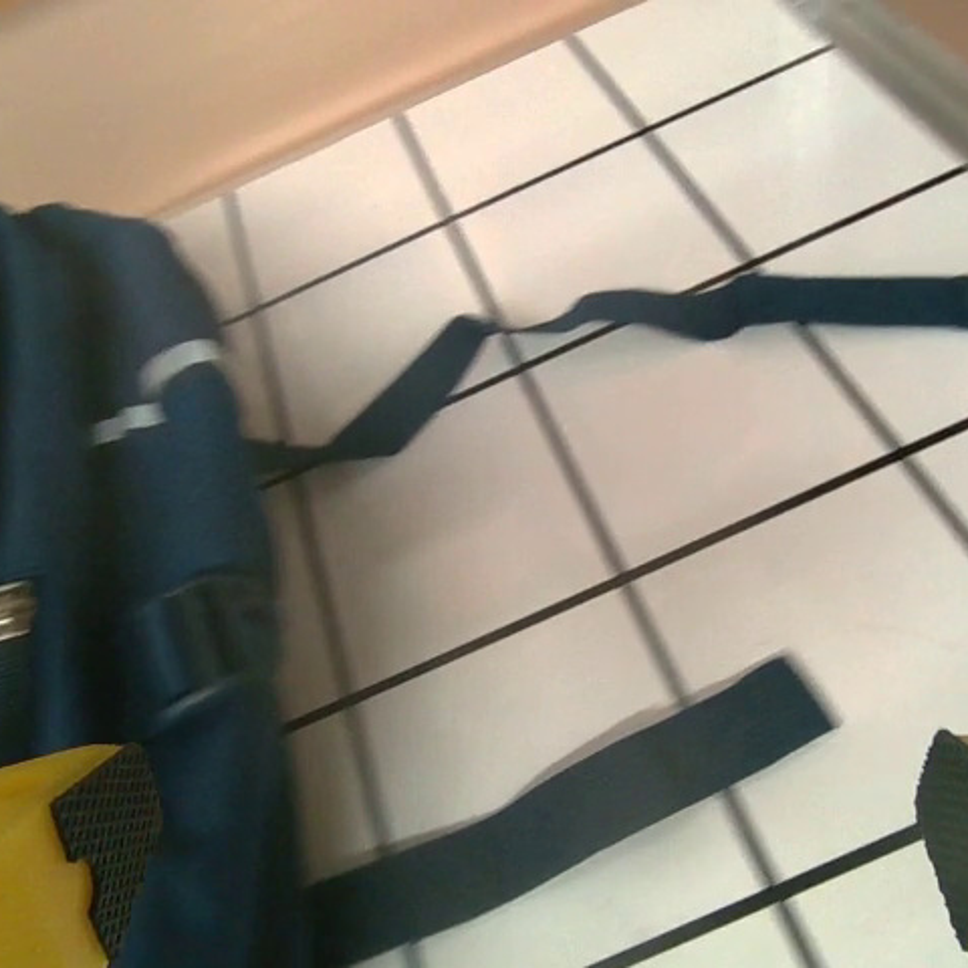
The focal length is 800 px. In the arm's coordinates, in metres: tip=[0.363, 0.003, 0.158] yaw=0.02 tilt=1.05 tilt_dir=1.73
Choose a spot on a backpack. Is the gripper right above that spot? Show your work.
Backpack: at (55, 485)
Spot straight below the gripper: (670, 905)
Offset right in the picture: about -0.146 m
Offset up in the picture: about 0.100 m
Picture right, in the arm's axes = (cos(yaw), sin(yaw)) = (cos(0.02), sin(0.02)) = (1.000, 0.020)
Picture up, in the arm's axes = (-sin(yaw), cos(yaw)) = (-0.020, 1.000)
Move = offset right * picture right + offset up * picture up = -0.146 * (1.000, 0.020) + 0.100 * (-0.020, 1.000) = (-0.148, 0.097) m
New position = tip + move = (0.363, 0.003) + (-0.148, 0.097) = (0.215, 0.100) m
Distance to move = sqrt((-0.148)^2 + 0.097^2) = 0.177 m
Lined up (within 0.02 m)? 0.177 >= 0.02, so no
